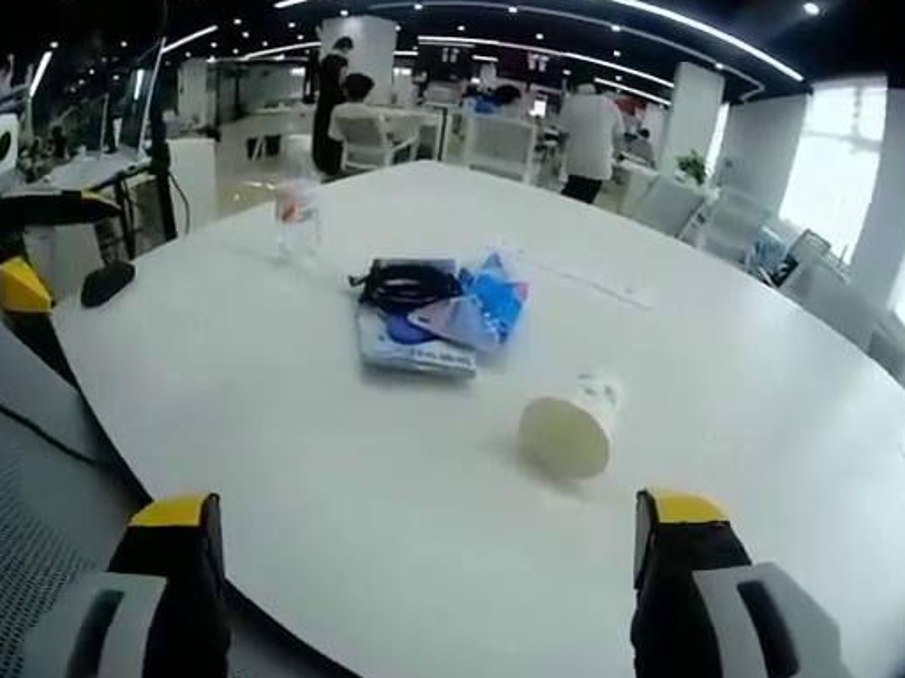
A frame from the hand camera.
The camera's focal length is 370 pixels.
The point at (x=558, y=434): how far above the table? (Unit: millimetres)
33 mm
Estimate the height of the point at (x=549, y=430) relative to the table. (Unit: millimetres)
32 mm
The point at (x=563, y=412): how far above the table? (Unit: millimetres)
52 mm
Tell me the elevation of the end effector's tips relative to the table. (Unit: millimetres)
116 mm
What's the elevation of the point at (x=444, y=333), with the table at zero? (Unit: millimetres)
16 mm
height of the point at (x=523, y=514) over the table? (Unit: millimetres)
0 mm
